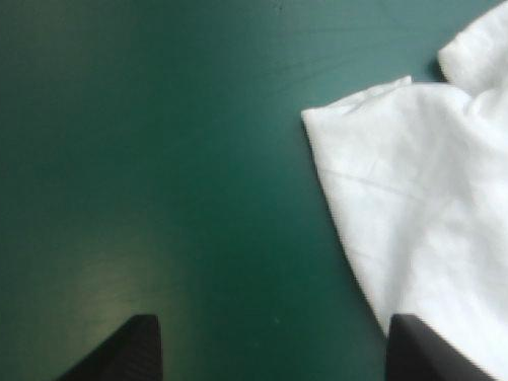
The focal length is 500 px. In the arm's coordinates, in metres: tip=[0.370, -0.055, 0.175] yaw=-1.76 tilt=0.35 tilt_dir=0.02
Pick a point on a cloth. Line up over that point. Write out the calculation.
Cloth: pixel (462, 181)
Going straight down, the gripper lands at: (293, 287)
Offset right in the image ~ 0.070 m
Offset up in the image ~ 0.042 m
Image right, in the arm's axes = (cos(yaw), sin(yaw)) = (cos(-1.76), sin(-1.76)) = (-0.188, -0.982)
Image up, in the arm's axes = (-sin(yaw), cos(yaw)) = (0.982, -0.188)
Move = offset right * image right + offset up * image up = 0.070 * (-0.188, -0.982) + 0.042 * (0.982, -0.188) = (0.028, -0.077) m
Goal = tip + move = (0.370, -0.055) + (0.028, -0.077) = (0.398, -0.132) m
Length of the move = sqrt(0.028**2 + (-0.077)**2) = 0.082 m
Lined up before the move (within 0.02 m)? 0.082 >= 0.02, so no
